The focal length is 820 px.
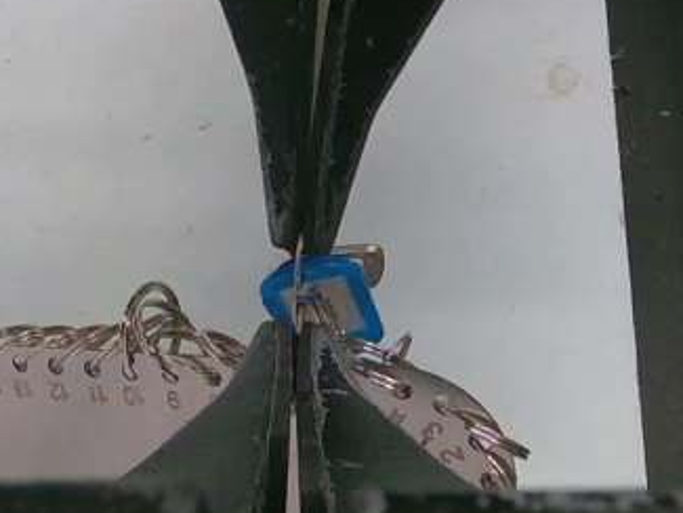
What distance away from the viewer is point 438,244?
25.0 cm

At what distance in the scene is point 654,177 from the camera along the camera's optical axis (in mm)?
262

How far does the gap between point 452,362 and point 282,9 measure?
0.468 feet

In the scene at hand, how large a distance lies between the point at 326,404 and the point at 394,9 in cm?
5.2

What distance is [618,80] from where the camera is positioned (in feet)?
0.92

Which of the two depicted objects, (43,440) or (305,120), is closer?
(305,120)

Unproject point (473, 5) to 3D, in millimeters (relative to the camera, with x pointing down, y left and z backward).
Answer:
(-89, -47, -291)

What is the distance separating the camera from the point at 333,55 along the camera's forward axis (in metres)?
0.12

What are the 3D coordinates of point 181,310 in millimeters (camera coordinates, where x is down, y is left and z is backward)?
(16, 49, -247)

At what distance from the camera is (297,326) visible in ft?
0.51

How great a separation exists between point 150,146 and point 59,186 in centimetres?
3.3

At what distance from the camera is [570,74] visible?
10.79 inches

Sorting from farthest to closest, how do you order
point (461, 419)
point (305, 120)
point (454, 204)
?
point (454, 204), point (461, 419), point (305, 120)

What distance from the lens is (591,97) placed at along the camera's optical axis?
0.27 m

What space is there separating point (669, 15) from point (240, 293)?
179mm

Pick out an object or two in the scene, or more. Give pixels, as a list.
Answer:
- keyring plate (45, 387)

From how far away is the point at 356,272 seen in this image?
0.16m

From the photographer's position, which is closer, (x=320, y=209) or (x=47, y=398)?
(x=320, y=209)
